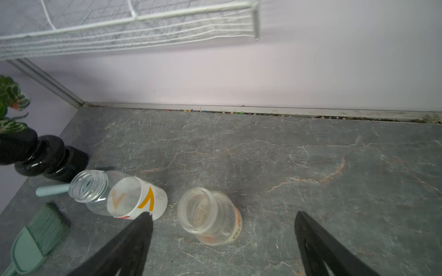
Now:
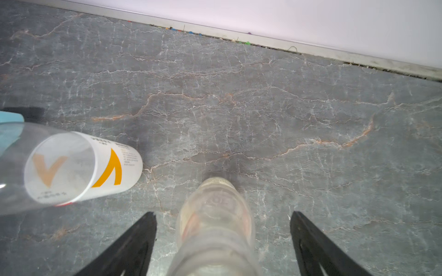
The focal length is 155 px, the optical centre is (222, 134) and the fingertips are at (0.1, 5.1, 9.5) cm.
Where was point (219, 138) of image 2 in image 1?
[220, 180]
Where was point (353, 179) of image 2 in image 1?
[333, 211]
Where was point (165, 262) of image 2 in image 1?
out of view
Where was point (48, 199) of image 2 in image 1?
[115, 215]
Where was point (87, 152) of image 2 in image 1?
[137, 190]
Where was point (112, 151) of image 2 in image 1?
[150, 188]
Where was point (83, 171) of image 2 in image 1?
[132, 204]
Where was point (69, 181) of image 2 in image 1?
[125, 209]
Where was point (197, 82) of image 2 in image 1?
[206, 142]
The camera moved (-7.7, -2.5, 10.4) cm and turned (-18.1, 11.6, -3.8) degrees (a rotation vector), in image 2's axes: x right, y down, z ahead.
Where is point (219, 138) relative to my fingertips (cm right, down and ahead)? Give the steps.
Same point in image 1: (220, 180)
Lens distortion: small
Without the rotation = (220, 180) rotated by (18.1, -11.6, 3.8) degrees = (187, 129)
Parallax in x = 187 - 219 = -32 px
Pixels from centre = 187 - 222 = -35 px
Depth = (focal length × move right - pixels from centre × move ahead) / parallax = (155 × (-7.7) - (-35) × 10.4) / (-32) = (-1193.5 - (-364)) / (-32) = -829.5 / (-32) = 25.9 cm
Right of the camera = (x - centre x) × depth / focal length = (219 - 222) × 25.9 / 155 = -0.5 cm
Down from the camera = (y - centre y) × depth / focal length = (138 - 134) × 25.9 / 155 = 0.7 cm
From the fingertips = (right, down, depth) - fingertips = (-0.5, 0.7, 25.9) - (0.1, 5.1, 9.5) = (-0.6, -4.4, 16.4) cm
Between the fingers? no
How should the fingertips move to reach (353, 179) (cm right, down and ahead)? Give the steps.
Same point in image 1: (333, 211)
Lens distortion: small
Without the rotation = (333, 211) rotated by (18.1, -11.6, 3.8) degrees = (281, 157)
Parallax in x = 281 - 353 = -72 px
Pixels from centre = 281 - 222 = 59 px
Depth = (focal length × move right - pixels from centre × move ahead) / parallax = (155 × (-7.7) - 59 × 10.4) / (-72) = (-1193.5 - 613.6) / (-72) = -1807.1 / (-72) = 25.1 cm
Right of the camera ≈ 21.3 cm
Down from the camera ≈ 6.9 cm
From the fingertips = (right, down, depth) - fingertips = (21.3, 6.9, 25.1) - (0.1, 5.1, 9.5) = (21.2, 1.8, 15.6) cm
Between the fingers? no
